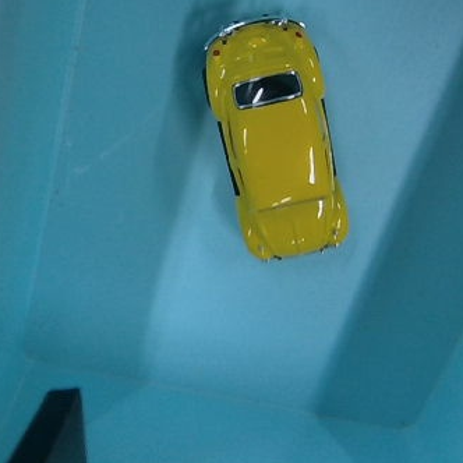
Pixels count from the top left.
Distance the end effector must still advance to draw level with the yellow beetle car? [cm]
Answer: 9.4 cm
